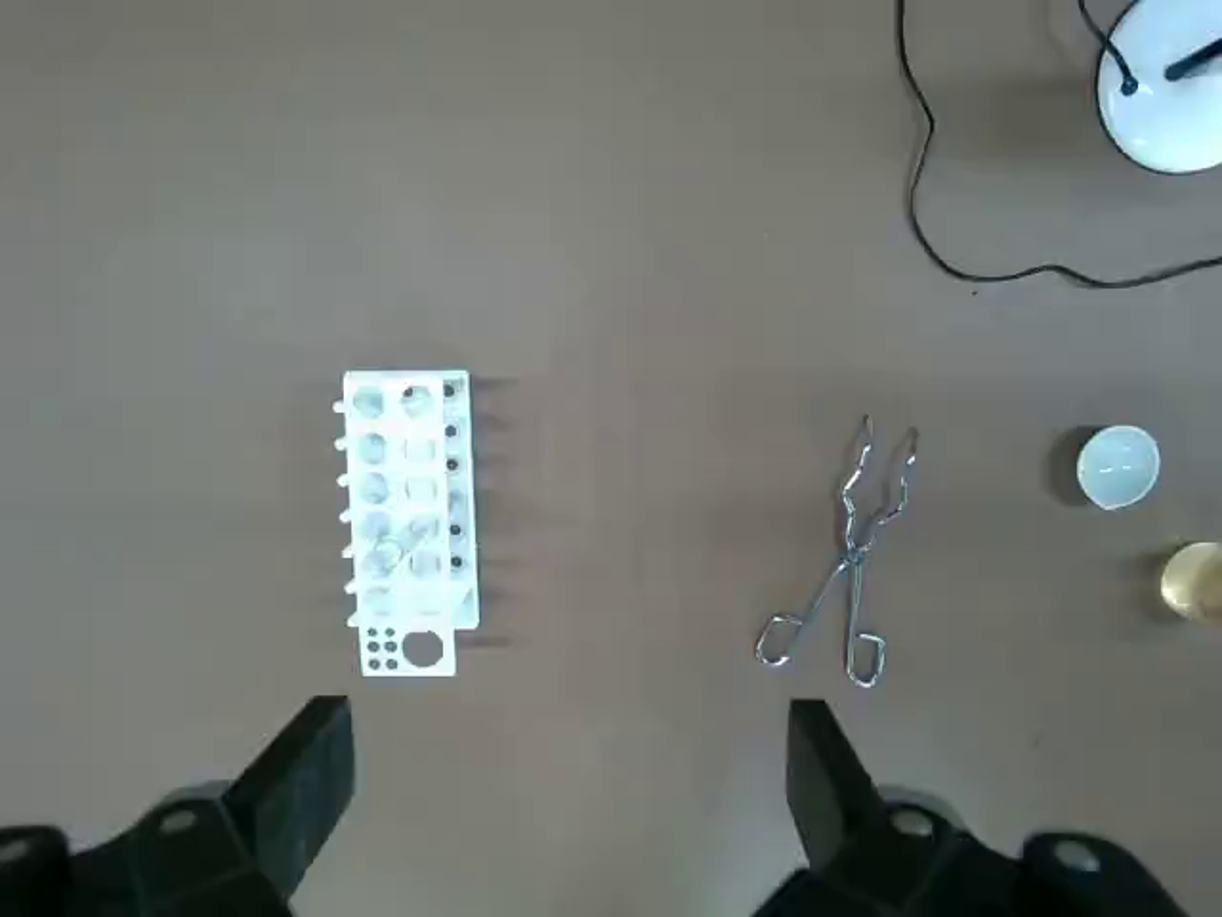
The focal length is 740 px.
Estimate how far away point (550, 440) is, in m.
0.617
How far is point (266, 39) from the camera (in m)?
0.566
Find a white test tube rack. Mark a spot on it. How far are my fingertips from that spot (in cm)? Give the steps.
Where the fingertips would meet: pixel (575, 709), depth ≈ 15.6 cm
White test tube rack: pixel (403, 524), depth ≈ 53.1 cm
Ahead = object depth - fingertip depth = 53.1 - 15.6 = 37.5 cm
Right of the fingertips ≈ -14.3 cm
Down from the fingertips ≈ -1.1 cm
Total distance = √(ahead² + right² + down²) = √(37.5² + (-14.3)² + (-1.1)²) = 40.1 cm
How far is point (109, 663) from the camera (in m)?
0.657
